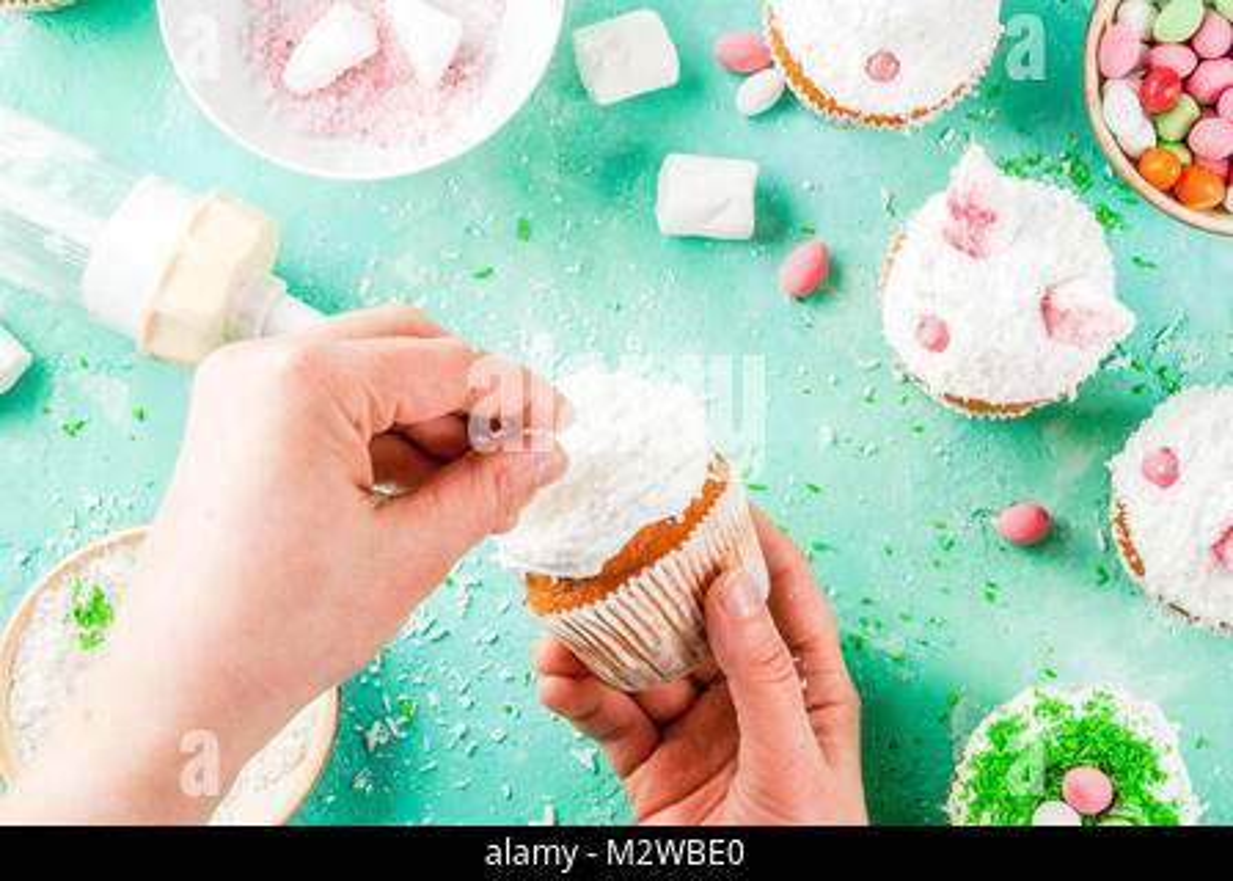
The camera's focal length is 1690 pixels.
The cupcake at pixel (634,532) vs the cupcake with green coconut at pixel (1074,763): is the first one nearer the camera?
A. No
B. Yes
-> B
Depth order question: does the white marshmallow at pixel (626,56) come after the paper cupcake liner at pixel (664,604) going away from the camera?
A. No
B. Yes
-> B
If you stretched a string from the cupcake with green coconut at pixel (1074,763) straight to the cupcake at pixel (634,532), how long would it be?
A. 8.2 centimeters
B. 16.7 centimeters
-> B
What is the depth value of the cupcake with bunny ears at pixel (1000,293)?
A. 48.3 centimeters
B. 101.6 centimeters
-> A
